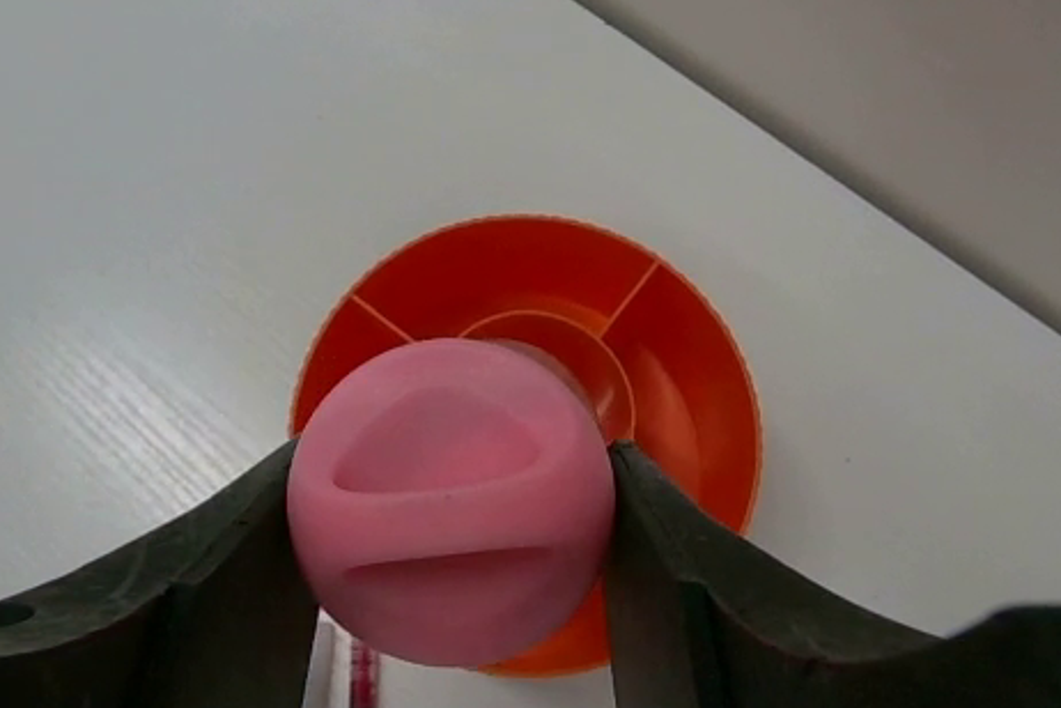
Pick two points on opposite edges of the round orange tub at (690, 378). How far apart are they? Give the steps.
True size ≈ 13.9 cm
Opposite edges: (338, 304), (757, 400)
Apparent size = √((757 − 338)² + (400 − 304)²) = 430 px
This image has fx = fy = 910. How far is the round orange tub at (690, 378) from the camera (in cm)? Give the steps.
Distance = focal length × true size ÷ apparent size = 910 × 13.9 ÷ 430 = 29.4 cm
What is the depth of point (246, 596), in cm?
9.8
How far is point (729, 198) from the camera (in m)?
0.414
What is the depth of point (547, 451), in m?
0.117
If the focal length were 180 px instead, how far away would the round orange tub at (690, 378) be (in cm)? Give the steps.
Distance = focal length × true size ÷ apparent size = 180 × 13.9 ÷ 430 = 5.8 cm
